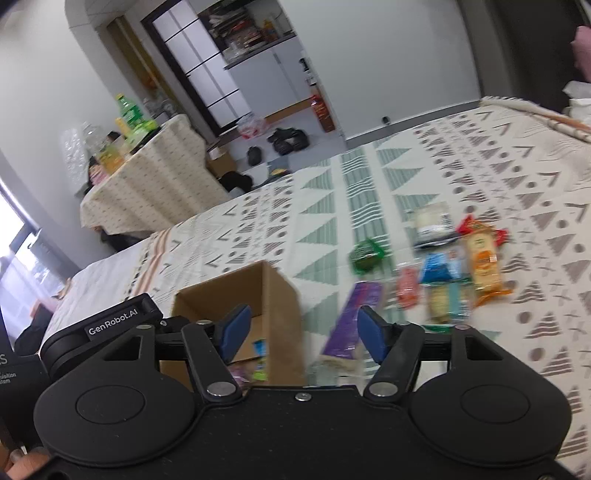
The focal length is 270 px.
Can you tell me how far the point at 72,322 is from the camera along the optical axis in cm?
70.6

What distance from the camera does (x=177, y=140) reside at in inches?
34.00

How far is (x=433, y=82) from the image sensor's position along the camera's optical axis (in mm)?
1217

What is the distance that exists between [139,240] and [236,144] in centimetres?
157.7

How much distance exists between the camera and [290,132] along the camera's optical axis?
6.320ft

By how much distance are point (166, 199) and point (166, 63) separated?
8.855 ft

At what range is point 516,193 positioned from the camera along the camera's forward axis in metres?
0.313

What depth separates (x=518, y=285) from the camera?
0.239 meters

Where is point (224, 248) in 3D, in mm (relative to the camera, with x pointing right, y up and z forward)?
(-171, -12, 580)

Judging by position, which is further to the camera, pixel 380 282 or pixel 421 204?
pixel 421 204

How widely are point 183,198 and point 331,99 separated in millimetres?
995

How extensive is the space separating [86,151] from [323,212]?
1.743 metres

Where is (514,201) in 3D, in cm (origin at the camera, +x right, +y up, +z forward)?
(30.4, 6.0, 30.8)

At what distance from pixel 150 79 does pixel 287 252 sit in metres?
3.243

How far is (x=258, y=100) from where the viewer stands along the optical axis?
7.891 feet

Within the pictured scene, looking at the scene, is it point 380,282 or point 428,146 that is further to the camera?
point 428,146

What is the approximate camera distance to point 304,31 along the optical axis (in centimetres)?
111.0

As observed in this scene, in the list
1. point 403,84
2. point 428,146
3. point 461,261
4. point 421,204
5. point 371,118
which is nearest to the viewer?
point 461,261

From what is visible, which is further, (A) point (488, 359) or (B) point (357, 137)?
(B) point (357, 137)

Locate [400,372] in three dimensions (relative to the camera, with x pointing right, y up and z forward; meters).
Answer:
(0.025, -0.034, 0.063)

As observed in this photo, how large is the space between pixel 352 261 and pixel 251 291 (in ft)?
0.445

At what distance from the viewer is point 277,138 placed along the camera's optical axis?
1.906 metres

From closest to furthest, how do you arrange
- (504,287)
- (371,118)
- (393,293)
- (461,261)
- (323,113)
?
1. (504,287)
2. (461,261)
3. (393,293)
4. (371,118)
5. (323,113)
